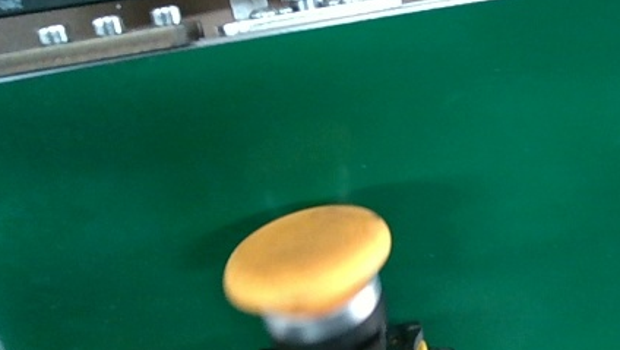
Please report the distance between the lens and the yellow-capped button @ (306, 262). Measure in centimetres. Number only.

13.6

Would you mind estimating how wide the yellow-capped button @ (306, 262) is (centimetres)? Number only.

3.9

